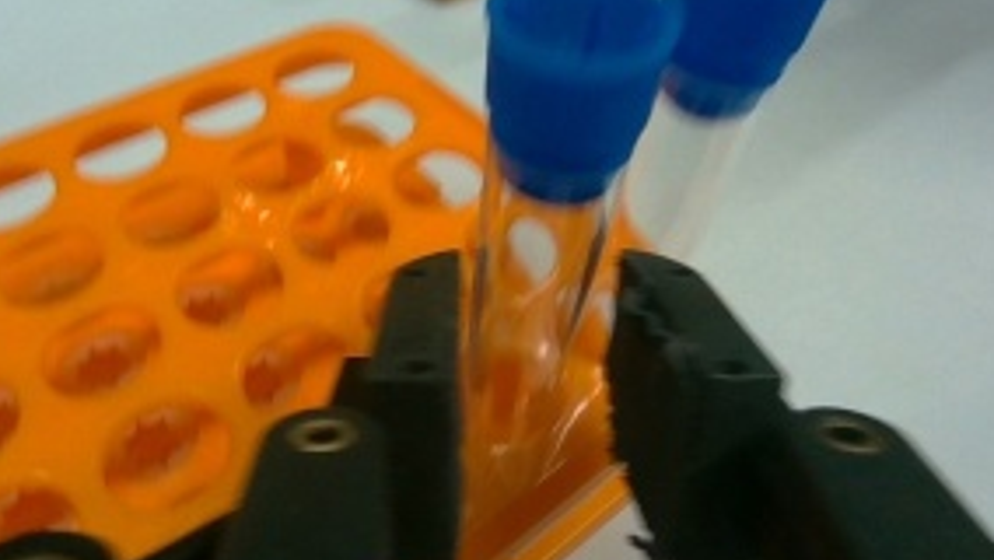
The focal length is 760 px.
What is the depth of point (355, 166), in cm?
14.9
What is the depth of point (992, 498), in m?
0.163
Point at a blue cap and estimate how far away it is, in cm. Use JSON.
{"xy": [586, 26], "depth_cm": 5.9}
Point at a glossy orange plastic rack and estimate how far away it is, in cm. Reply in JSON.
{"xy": [33, 334], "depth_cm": 12.0}
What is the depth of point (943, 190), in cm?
22.7
